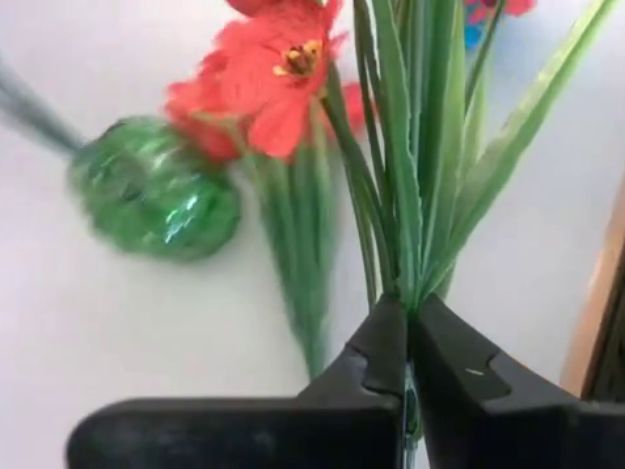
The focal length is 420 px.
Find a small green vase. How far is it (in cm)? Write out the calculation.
Position in the image: (159, 198)
Edge pixels: (115, 243), (194, 148)
Apparent size = √((194 − 115)² + (243 − 148)²) = 124 px
Real size ≈ 5.7 cm
Depth = focal length × real size ÷ apparent size = 420 × 5.7 ÷ 124 = 19.3 cm
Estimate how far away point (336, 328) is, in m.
0.235
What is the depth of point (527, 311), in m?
0.236
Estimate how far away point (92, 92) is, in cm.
24.8
